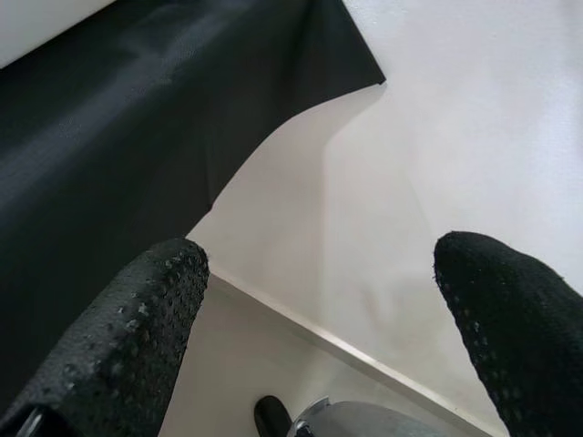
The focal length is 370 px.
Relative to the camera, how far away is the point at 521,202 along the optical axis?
14.44 inches

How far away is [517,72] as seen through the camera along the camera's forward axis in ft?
0.946

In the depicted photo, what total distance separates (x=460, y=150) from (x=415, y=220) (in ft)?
0.370

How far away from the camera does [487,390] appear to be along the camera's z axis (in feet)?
0.256

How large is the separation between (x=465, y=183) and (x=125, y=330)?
15.01 inches

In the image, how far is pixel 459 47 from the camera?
294 mm

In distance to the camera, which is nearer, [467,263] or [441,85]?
[467,263]

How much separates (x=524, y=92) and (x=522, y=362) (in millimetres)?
299

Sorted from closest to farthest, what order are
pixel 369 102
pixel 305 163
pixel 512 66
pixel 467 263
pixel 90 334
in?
pixel 90 334 → pixel 467 263 → pixel 512 66 → pixel 369 102 → pixel 305 163

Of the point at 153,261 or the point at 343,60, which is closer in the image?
the point at 153,261

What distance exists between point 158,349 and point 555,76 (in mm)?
334

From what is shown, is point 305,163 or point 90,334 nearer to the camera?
point 90,334

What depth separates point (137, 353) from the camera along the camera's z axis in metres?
0.063

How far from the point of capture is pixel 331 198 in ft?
1.575

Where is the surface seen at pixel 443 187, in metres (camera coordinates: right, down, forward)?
(0.156, -0.034, 0.394)

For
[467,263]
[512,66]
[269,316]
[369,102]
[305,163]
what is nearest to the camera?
[467,263]

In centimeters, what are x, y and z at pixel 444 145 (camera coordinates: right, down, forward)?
(14.4, -7.2, 35.9)

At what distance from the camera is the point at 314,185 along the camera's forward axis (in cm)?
47.5

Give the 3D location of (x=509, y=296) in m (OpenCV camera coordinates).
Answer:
(0.041, 0.015, 0.072)

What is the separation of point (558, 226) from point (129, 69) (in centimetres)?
39.9

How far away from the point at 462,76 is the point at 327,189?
0.680 ft

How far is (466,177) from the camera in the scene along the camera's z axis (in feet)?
1.231

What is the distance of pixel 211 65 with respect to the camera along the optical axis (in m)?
0.212
